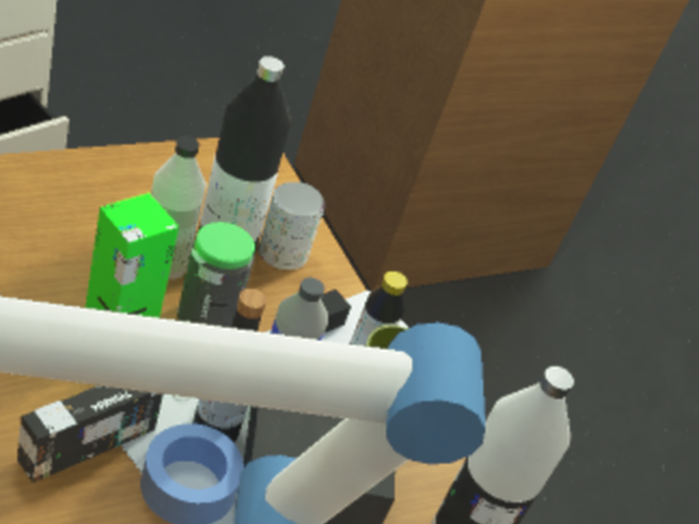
Looking through the camera, the can at (290, 225) is about 1.61 m away.
The distance from the can at (290, 225) to the box at (132, 257) is 0.30 m.
The surface at (227, 389) appears at a camera distance of 1.00 m.
The bottle at (380, 307) appears at a camera distance of 1.51 m.
From the camera's viewpoint, the closer of the surface at (501, 374) and the box at (132, 257) is the box at (132, 257).
The distance from the camera to the surface at (505, 475) is 1.24 m.
Relative to the camera, the surface at (285, 417) sits at a depth of 1.36 m.
